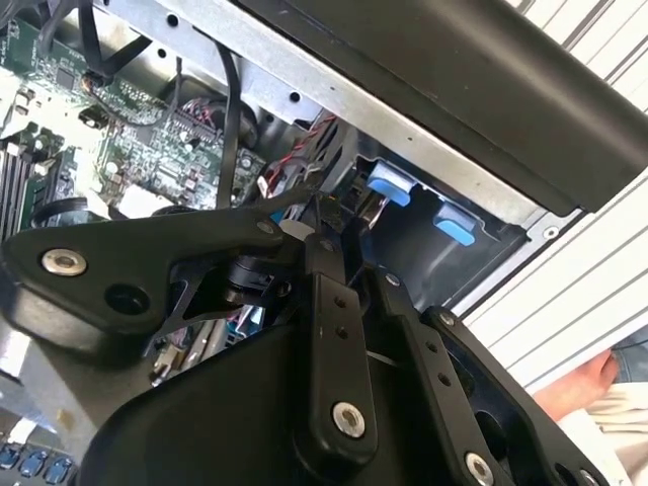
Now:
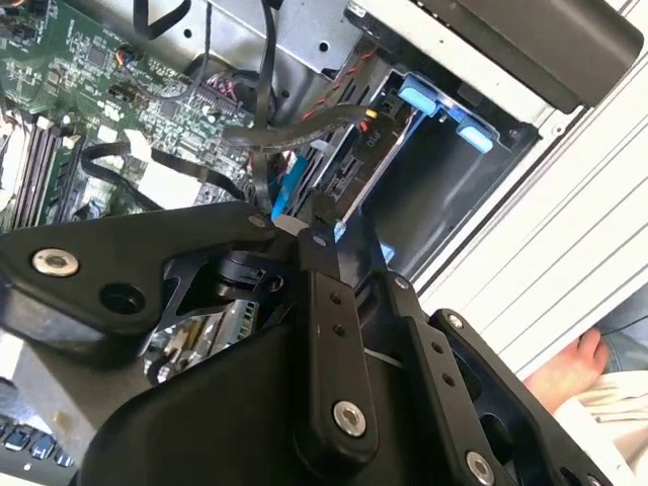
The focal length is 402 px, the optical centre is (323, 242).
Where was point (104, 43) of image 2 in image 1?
[72, 65]
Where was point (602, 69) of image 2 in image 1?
[606, 173]
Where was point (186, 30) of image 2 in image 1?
[160, 50]
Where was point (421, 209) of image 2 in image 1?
[405, 268]
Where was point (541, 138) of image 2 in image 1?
[529, 240]
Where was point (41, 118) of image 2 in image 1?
[10, 145]
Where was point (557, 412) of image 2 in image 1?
[561, 421]
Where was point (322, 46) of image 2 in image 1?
[293, 95]
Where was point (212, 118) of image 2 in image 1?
[189, 147]
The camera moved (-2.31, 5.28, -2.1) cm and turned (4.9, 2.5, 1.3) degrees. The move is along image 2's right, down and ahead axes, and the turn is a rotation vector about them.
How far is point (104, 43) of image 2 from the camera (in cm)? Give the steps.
In image 1: (72, 65)
Lens distortion: small
Corrected for the turn = (72, 65) rotated by (-4.9, -2.5, -1.3) degrees = (52, 106)
Disparity in y = 106 - 43 = 63 px
Pixels from centre = 106 - 242 = -136 px
Depth = (focal length · move down - pixels from centre · move ahead) / disparity = (402 · 5.28 - (-136) · (-2.1)) / 63 = (2122.56 - 285.6) / 63 = 1836.96 / 63 = 29.2 cm
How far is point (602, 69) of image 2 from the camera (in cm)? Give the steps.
In image 1: (606, 173)
Lens distortion: small
Corrected for the turn = (606, 173) rotated by (-4.9, -2.5, -1.3) degrees = (576, 204)
Disparity in y = 204 - 69 = 135 px
Pixels from centre = 204 - 242 = -38 px
Depth = (focal length · move down - pixels from centre · move ahead) / disparity = (402 · 5.28 - (-38) · (-2.1)) / 135 = (2122.56 - 79.8) / 135 = 2042.76 / 135 = 15.1 cm
